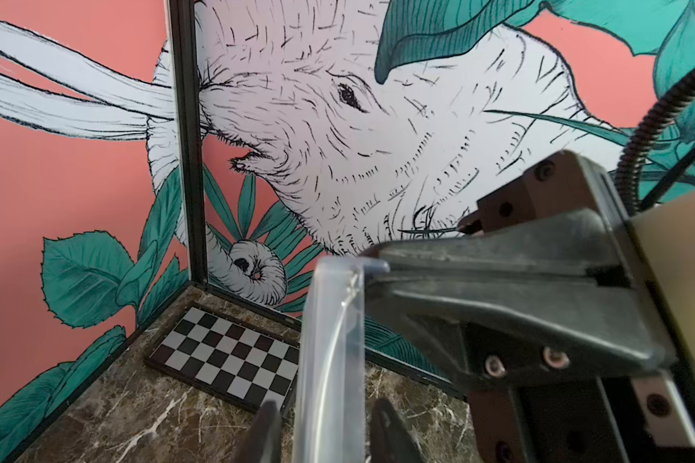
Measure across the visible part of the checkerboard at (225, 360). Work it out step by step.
True size ≈ 13.3 cm
Edge pixels: (213, 394), (239, 324)
Size in pixels = √((239 − 213)² + (394 − 324)²) = 75 px
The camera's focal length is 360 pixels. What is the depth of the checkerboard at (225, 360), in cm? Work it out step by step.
Distance from the camera = focal length × true size / size in pixels = 360 × 13.3 / 75 = 63.8 cm
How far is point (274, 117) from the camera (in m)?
0.659
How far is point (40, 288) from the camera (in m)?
0.544
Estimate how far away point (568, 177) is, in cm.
13.1
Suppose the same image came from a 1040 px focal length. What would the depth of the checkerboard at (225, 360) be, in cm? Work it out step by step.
Distance from the camera = focal length × true size / size in pixels = 1040 × 13.3 / 75 = 184.4 cm
